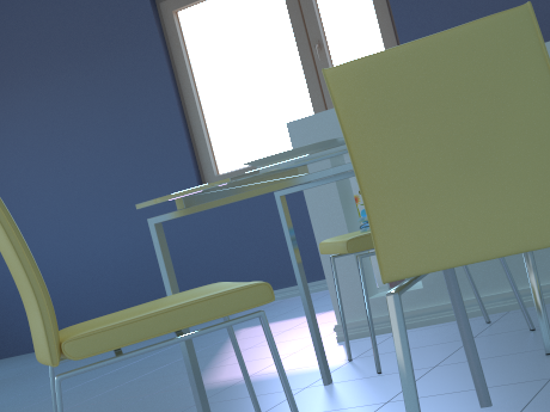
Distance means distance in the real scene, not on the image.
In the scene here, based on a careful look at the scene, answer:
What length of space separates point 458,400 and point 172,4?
15.2ft

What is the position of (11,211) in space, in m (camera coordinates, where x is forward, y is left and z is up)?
(7.22, 1.81, -0.04)

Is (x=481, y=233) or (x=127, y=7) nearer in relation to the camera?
(x=481, y=233)

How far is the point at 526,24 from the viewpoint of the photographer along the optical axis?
1.60 m

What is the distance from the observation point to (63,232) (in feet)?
23.1

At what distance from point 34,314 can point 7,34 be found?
219 inches

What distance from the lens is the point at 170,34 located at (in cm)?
654

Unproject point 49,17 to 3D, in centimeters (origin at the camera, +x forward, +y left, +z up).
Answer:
(689, 146, 122)

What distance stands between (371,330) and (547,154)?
1311 mm

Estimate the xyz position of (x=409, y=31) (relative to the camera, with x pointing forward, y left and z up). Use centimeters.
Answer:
(582, -73, 94)

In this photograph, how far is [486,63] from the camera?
1630mm

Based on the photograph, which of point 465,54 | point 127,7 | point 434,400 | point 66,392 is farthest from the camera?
point 127,7

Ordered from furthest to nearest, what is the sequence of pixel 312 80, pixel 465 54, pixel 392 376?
pixel 312 80, pixel 392 376, pixel 465 54

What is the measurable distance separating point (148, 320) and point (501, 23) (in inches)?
30.3

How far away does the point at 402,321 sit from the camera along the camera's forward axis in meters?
1.77

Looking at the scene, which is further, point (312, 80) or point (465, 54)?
point (312, 80)

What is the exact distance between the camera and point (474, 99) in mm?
1652

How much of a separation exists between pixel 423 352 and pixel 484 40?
159 centimetres

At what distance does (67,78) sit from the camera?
688 centimetres

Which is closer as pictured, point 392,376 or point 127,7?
point 392,376

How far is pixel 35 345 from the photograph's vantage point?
1910mm

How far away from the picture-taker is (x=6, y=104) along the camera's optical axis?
7.13m

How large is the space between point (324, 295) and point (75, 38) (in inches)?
94.7
